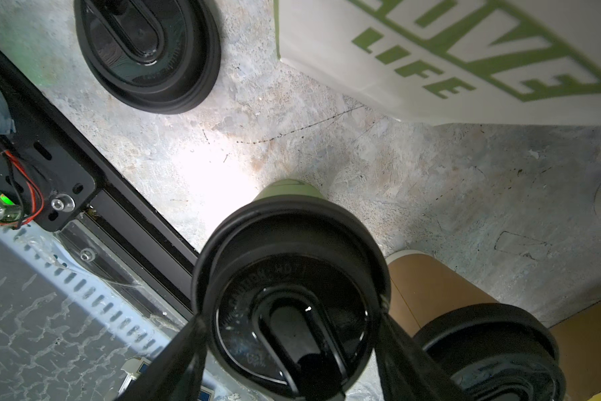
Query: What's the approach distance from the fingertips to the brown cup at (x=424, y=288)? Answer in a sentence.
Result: Only counting the approach direction, the brown cup at (x=424, y=288) is forward of the fingertip plane by 55 millimeters.
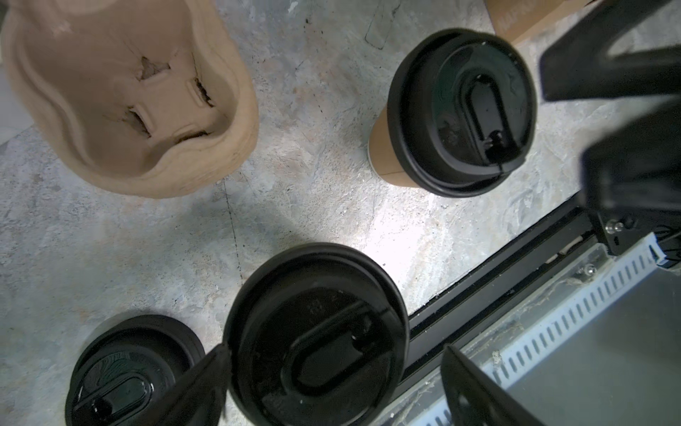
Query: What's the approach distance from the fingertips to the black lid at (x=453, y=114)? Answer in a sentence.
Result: Only counting the approach direction, the black lid at (x=453, y=114) is forward of the fingertip plane by 69 millimeters.
